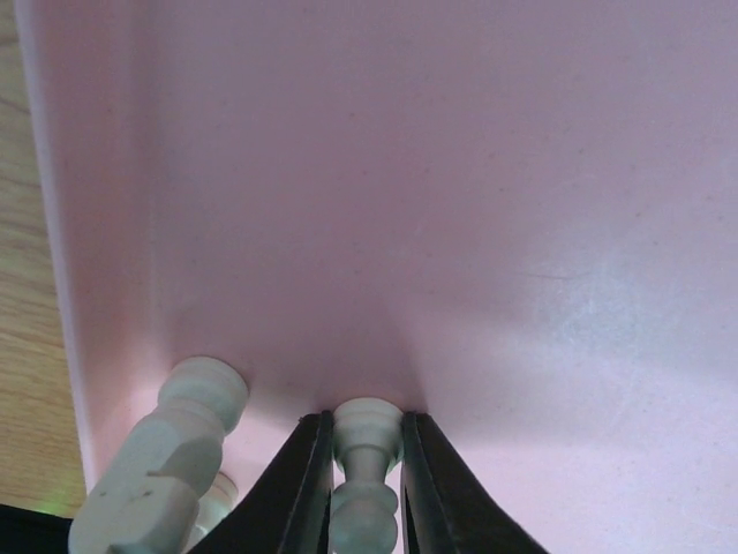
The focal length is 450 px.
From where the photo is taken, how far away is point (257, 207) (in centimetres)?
7.4

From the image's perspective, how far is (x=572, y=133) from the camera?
0.211 ft

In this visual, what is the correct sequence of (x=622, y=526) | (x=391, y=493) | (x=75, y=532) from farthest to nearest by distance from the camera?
(x=622, y=526)
(x=391, y=493)
(x=75, y=532)

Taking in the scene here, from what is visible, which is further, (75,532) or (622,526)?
(622,526)

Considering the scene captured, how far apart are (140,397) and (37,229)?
0.129ft

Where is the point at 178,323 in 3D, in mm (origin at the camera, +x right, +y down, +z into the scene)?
(-36, 9, 88)

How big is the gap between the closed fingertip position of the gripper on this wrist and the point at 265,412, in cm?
2.3

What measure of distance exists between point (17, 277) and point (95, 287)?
26 millimetres

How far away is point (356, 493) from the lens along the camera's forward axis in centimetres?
8.3

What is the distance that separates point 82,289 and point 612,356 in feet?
0.306

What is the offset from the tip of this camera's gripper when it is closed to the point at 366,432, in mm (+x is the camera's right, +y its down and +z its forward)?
(0, -4, -6)

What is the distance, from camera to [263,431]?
10.0 centimetres

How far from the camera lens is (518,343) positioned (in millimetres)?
83

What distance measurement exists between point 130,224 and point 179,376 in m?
0.031

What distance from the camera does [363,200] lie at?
0.072 meters

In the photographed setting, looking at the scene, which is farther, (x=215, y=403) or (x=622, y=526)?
(x=622, y=526)

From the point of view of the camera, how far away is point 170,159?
0.235 ft

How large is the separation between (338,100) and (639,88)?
41 mm

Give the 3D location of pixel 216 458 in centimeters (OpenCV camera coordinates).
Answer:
(-2.6, 3.2, 8.0)

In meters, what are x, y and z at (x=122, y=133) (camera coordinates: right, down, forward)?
(-0.037, -0.022, 0.069)

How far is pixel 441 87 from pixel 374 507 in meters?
0.071

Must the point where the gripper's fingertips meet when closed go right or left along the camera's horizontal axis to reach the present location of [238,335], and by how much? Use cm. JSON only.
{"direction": "left", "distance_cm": 2.5}

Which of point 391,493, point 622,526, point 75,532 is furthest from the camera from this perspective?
point 622,526

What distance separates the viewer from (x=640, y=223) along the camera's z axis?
0.229 ft

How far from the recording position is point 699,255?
0.234ft

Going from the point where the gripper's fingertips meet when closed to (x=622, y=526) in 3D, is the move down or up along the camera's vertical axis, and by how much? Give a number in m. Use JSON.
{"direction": "down", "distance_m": 0.024}

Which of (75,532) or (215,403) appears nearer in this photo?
(75,532)
